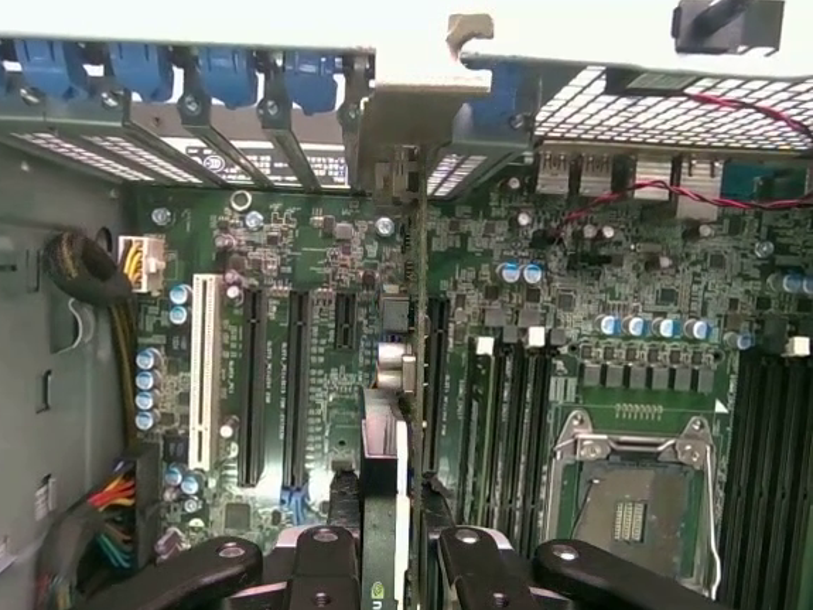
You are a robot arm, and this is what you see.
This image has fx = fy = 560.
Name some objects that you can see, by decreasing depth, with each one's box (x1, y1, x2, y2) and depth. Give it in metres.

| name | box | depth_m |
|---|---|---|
| black memory slot | [238, 289, 266, 487] | 0.254 |
| black memory slot | [495, 344, 529, 546] | 0.252 |
| black expansion slot | [283, 292, 311, 488] | 0.251 |
| silver cylindrical capacitor | [180, 470, 205, 495] | 0.251 |
| black memory slot | [424, 297, 450, 471] | 0.249 |
| black memory slot | [519, 351, 551, 558] | 0.249 |
| green computer motherboard | [133, 178, 813, 593] | 0.248 |
| black expansion slot | [334, 293, 358, 350] | 0.247 |
| silver cylindrical capacitor | [134, 409, 160, 432] | 0.246 |
| silver cylindrical capacitor | [136, 348, 163, 369] | 0.246 |
| silver cylindrical capacitor | [136, 369, 161, 391] | 0.245 |
| white expansion slot | [188, 275, 222, 471] | 0.238 |
| multicolored wire bundle | [88, 471, 136, 570] | 0.223 |
| blue plastic latch | [468, 61, 520, 133] | 0.131 |
| blue plastic latch | [284, 51, 337, 116] | 0.126 |
| blue plastic latch | [109, 42, 174, 102] | 0.126 |
| blue plastic latch | [16, 40, 88, 100] | 0.125 |
| blue plastic latch | [198, 47, 259, 109] | 0.125 |

